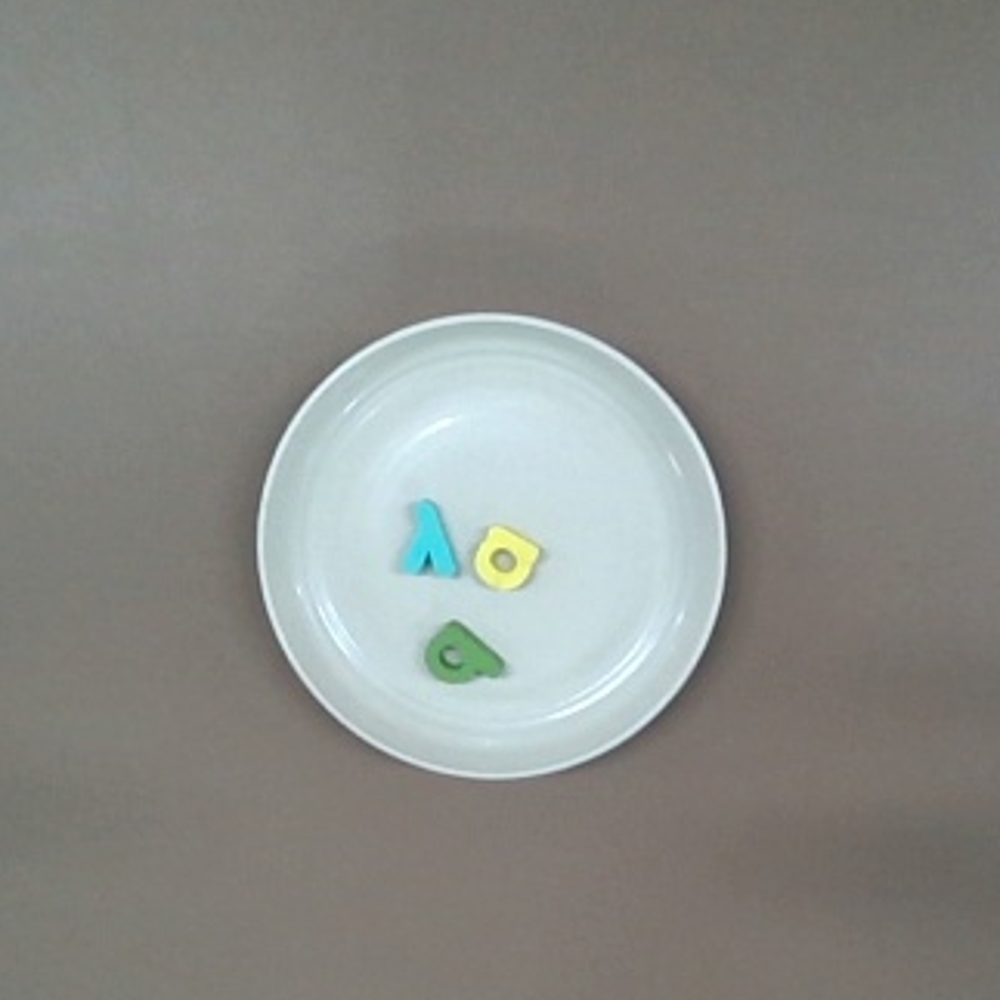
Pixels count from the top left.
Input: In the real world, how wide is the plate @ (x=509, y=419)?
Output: Looks like 19.9 cm.
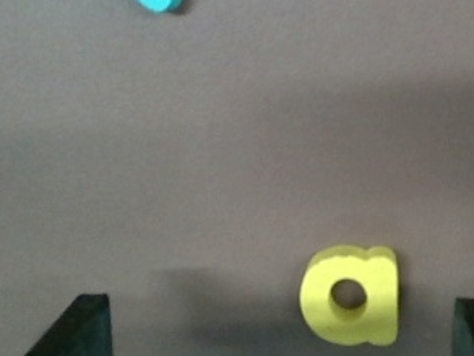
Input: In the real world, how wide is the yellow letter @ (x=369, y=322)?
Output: Looks like 2.5 cm.
